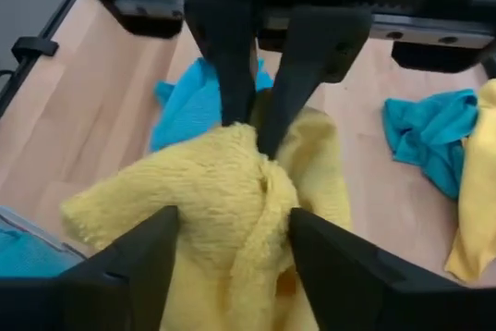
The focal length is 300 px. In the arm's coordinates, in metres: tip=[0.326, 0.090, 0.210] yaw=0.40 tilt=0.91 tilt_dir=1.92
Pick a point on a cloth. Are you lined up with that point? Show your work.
Cloth: pixel (189, 100)
Spot straight below the gripper: (238, 217)
Offset right in the image ≈ -0.025 m
Offset up in the image ≈ 0.223 m
Image right, in the arm's axes = (cos(yaw), sin(yaw)) = (cos(0.40), sin(0.40)) = (0.921, 0.389)
Image up, in the arm's axes = (-sin(yaw), cos(yaw)) = (-0.389, 0.921)
Move = offset right × image right + offset up × image up = -0.025 × (0.921, 0.389) + 0.223 × (-0.389, 0.921) = (-0.110, 0.196) m
Goal = tip + move = (0.326, 0.090) + (-0.110, 0.196) = (0.216, 0.286) m
Length of the move = √((-0.110)² + 0.196²) = 0.225 m
Lined up (within 0.02 m)? 0.225 ≥ 0.02, so no
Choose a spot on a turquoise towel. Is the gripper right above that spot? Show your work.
Turquoise towel: pixel (427, 126)
Spot straight below the gripper: (238, 217)
Offset right in the image ≈ 0.288 m
Offset up in the image ≈ 0.212 m
Image right, in the arm's axes = (cos(yaw), sin(yaw)) = (cos(0.40), sin(0.40)) = (0.921, 0.389)
Image up, in the arm's axes = (-sin(yaw), cos(yaw)) = (-0.389, 0.921)
Move = offset right × image right + offset up × image up = 0.288 × (0.921, 0.389) + 0.212 × (-0.389, 0.921) = (0.183, 0.307) m
Goal = tip + move = (0.326, 0.090) + (0.183, 0.307) = (0.509, 0.397) m
Length of the move = √(0.183² + 0.307²) = 0.357 m
Lined up (within 0.02 m)? 0.357 ≥ 0.02, so no
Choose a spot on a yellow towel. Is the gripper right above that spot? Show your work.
Yellow towel: pixel (477, 249)
Spot straight below the gripper: (238, 217)
Offset right in the image ≈ 0.304 m
Offset up in the image ≈ 0.057 m, after correcting for the viewing angle (in raw pixels, the point is below the landing spot)
Image right, in the arm's axes = (cos(yaw), sin(yaw)) = (cos(0.40), sin(0.40)) = (0.921, 0.389)
Image up, in the arm's axes = (-sin(yaw), cos(yaw)) = (-0.389, 0.921)
Move = offset right × image right + offset up × image up = 0.304 × (0.921, 0.389) + 0.057 × (-0.389, 0.921) = (0.258, 0.171) m
Goal = tip + move = (0.326, 0.090) + (0.258, 0.171) = (0.584, 0.261) m
Length of the move = √(0.258² + 0.171²) = 0.310 m
Lined up (within 0.02 m)? 0.310 ≥ 0.02, so no
